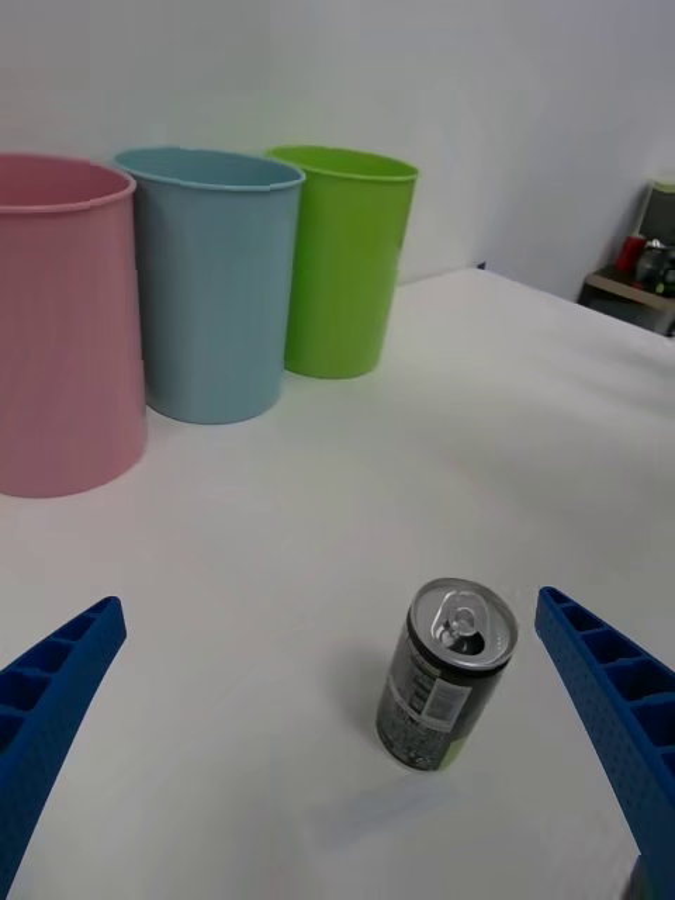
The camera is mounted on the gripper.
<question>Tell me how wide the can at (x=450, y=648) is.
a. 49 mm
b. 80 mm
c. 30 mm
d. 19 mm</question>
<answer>a. 49 mm</answer>
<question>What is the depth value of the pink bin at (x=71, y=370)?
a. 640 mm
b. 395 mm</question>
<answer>b. 395 mm</answer>
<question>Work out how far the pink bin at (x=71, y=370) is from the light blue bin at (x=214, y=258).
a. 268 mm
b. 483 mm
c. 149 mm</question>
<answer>c. 149 mm</answer>
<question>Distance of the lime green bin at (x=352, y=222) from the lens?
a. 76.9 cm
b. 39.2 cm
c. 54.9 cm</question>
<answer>c. 54.9 cm</answer>
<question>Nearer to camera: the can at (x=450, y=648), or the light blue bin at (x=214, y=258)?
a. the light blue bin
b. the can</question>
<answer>b. the can</answer>
